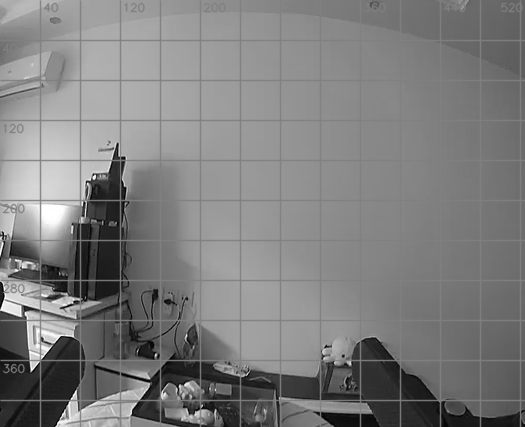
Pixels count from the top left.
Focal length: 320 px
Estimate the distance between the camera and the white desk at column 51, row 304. 1.10 m.
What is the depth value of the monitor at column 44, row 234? 1.51 m.
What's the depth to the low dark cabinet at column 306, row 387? 1.40 m.
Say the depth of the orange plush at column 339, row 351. 1.39 m.
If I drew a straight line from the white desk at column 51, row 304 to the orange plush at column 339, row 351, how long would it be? 1.33 m.
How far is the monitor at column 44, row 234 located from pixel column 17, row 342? 0.91 m.
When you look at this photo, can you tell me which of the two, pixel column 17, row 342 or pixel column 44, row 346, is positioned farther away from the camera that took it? Pixel column 17, row 342.
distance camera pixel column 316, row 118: 1.73 m.
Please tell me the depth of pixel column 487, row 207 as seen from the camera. 1.66 m.
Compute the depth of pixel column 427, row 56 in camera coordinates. 1.78 m.
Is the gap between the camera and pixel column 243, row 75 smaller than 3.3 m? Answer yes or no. Yes.
